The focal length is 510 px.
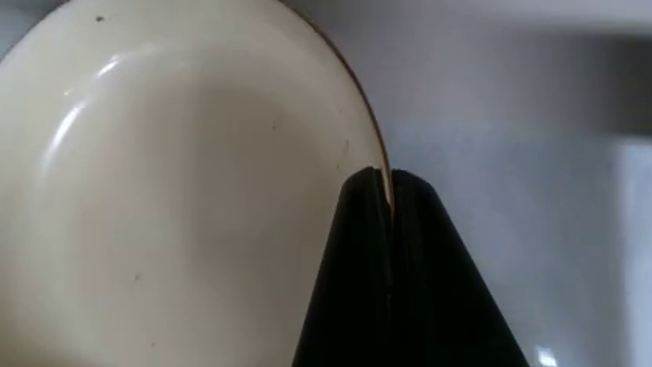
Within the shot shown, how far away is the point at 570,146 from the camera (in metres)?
0.560

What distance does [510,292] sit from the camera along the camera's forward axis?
0.573 metres

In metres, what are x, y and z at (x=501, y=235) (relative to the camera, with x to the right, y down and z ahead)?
(0.202, 0.059, 0.580)

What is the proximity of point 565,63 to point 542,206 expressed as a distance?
0.180 m

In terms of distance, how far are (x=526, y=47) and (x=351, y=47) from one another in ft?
0.532

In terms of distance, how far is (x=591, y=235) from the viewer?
555mm

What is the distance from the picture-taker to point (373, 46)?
1.624ft

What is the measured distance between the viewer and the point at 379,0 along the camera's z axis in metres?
0.491

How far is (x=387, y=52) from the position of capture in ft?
1.614

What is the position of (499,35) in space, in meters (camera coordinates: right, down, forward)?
(0.159, -0.136, 0.466)

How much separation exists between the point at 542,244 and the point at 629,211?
0.099m

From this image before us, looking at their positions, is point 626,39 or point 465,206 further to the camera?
point 465,206

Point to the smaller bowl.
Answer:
[148,217]

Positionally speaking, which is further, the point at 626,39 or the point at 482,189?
the point at 482,189

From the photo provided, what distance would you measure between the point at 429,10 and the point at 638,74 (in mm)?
194

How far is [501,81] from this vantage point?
46.8cm

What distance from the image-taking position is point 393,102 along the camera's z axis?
0.494 metres
